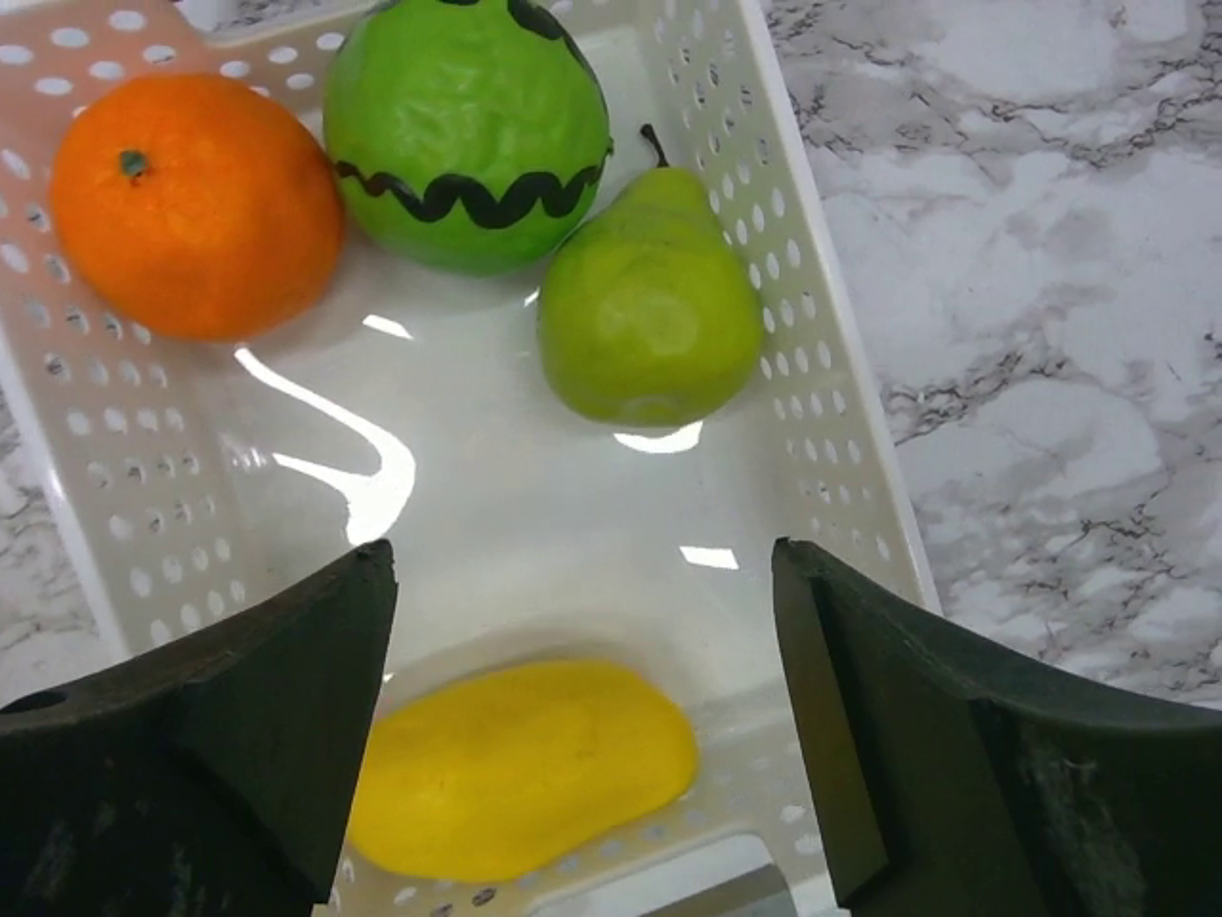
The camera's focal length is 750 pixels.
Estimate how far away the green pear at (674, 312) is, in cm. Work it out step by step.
True span ≈ 6.7 cm
Edges: (568, 239), (752, 366)
Span in pixels = √((752 − 568)² + (366 − 239)²) = 224 px
Depth = focal length × true span ÷ span in pixels = 750 × 6.7 ÷ 224 = 22.4 cm
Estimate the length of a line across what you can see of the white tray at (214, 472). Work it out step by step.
True span ≈ 21.7 cm
Edges: (46, 458), (894, 458)
Span in pixels = 894 − 46 = 848 px
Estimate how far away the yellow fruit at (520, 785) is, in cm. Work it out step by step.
True span ≈ 6.1 cm
Edges: (472, 679), (554, 858)
Span in pixels = √((554 − 472)² + (858 − 679)²) = 197 px
Depth = focal length × true span ÷ span in pixels = 750 × 6.1 ÷ 197 = 23.2 cm
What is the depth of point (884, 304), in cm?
28.7
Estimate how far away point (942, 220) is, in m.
0.287
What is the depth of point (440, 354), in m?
0.267
